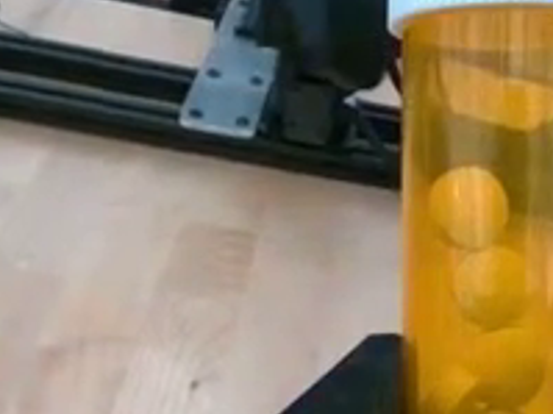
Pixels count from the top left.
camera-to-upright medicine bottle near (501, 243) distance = 3.5 in.
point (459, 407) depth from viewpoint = 3.5 in.
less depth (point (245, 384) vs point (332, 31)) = Point (332, 31).
